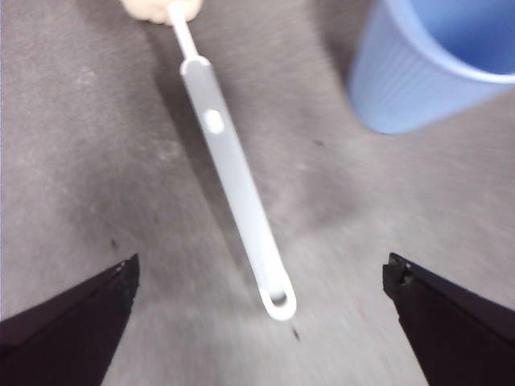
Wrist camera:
<question>What's the distance between the gripper's fingertips and the grey handle seen at column 233, row 185?
[1] 0.052 metres
[2] 0.029 metres
[3] 0.094 metres
[4] 0.171 metres</question>
<answer>[3]</answer>
<question>What's the distance between the gripper's fingertips and the cup seen at column 426, row 65?
[1] 0.053 metres
[2] 0.106 metres</question>
<answer>[2]</answer>
